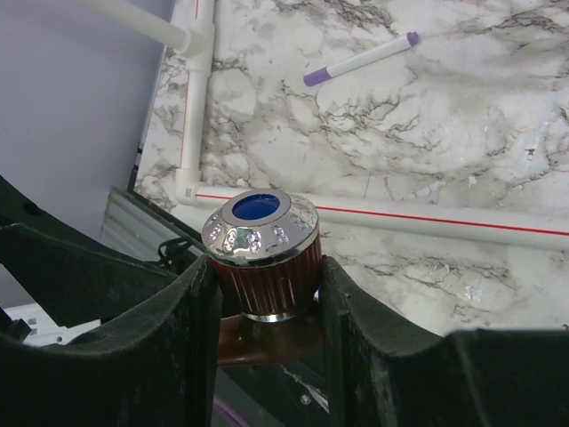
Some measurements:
How far does the camera sit from the spot at pixel (249, 174)?
Answer: Roughly 47.5 cm
which is nearer, the spot at pixel (16, 134) or the spot at pixel (382, 80)
Answer: The spot at pixel (382, 80)
Would you say the spot at pixel (382, 186) lies more than 70 cm from where the camera is?
Answer: No
Is the spot at pixel (236, 190) nearer than 20 cm to the camera or not?
Answer: No
Find the depth of the spot at pixel (120, 91).
Answer: Roughly 61.5 cm
What's the range from the camera to the spot at pixel (172, 69)?
Answer: Roughly 57.5 cm
